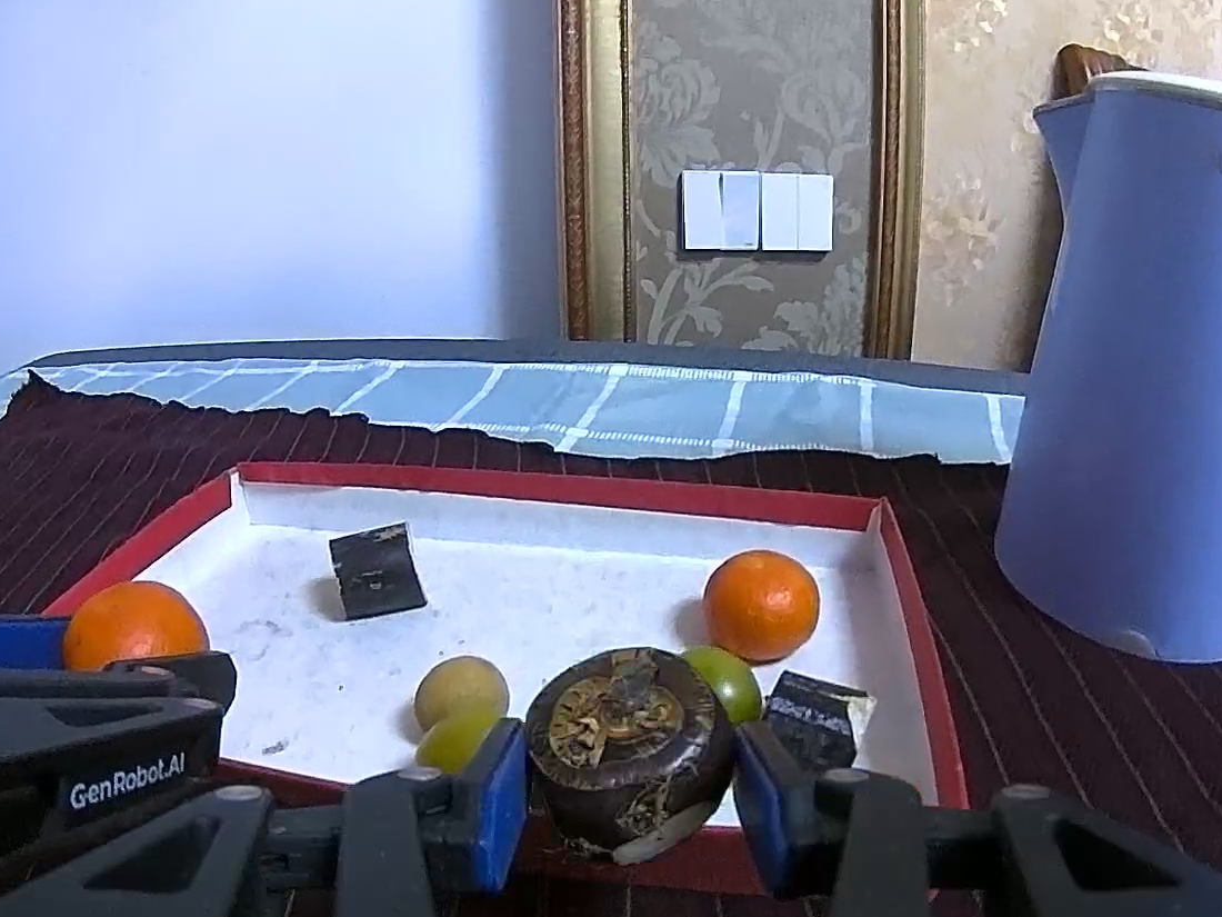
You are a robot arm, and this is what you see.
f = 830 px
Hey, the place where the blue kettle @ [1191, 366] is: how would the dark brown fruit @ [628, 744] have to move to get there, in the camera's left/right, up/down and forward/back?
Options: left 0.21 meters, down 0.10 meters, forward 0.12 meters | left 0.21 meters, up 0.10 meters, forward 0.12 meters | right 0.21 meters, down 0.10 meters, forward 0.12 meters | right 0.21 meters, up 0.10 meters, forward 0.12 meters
right 0.21 meters, up 0.10 meters, forward 0.12 meters
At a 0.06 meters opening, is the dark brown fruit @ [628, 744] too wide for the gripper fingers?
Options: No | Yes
No
